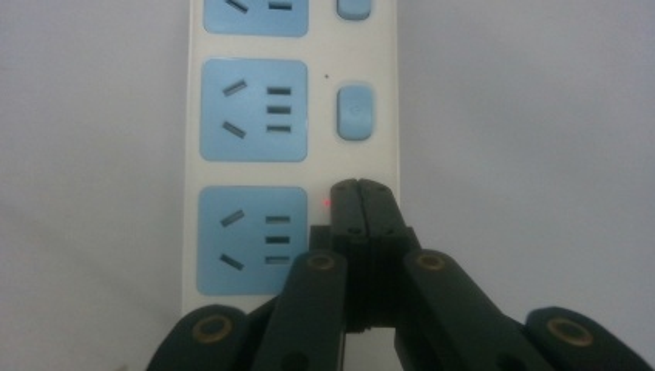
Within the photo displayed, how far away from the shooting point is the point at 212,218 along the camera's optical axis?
105mm

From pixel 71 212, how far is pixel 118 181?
0.067ft

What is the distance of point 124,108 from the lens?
133mm

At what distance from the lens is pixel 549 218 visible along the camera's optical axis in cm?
14.9

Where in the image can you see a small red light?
(328, 203)

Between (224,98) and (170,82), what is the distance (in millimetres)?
43

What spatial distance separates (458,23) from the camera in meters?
0.15

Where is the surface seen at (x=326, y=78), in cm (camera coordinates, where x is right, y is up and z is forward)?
(0.0, 3.6, 11.2)

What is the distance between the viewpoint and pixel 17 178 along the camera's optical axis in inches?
5.00

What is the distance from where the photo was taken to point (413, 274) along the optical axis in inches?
2.73

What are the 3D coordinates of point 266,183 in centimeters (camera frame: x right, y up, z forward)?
(-1.9, 0.1, 10.7)

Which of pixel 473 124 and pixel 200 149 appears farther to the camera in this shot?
pixel 473 124

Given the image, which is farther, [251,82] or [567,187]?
[567,187]

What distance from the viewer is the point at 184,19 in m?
0.14

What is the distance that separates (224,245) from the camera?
0.10m

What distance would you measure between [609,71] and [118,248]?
9.06 inches

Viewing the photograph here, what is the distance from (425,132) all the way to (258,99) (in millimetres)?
75
